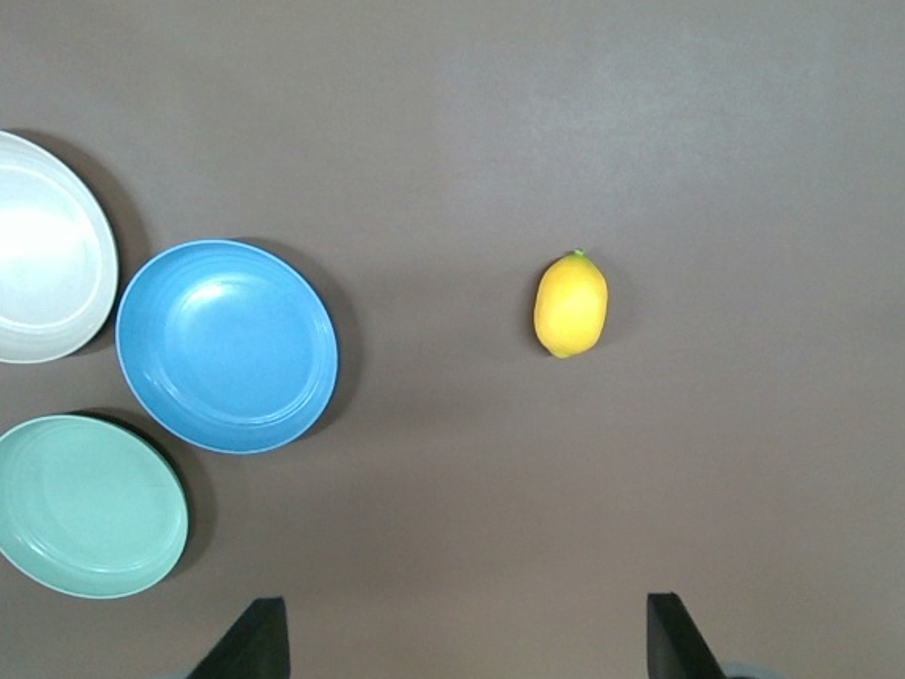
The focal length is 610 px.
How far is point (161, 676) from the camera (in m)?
0.675
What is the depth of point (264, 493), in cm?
61.3
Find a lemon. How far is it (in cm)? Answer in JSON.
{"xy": [570, 308], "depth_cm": 50.0}
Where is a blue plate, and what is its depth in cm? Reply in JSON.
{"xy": [226, 340], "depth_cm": 56.3}
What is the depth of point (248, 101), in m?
0.513
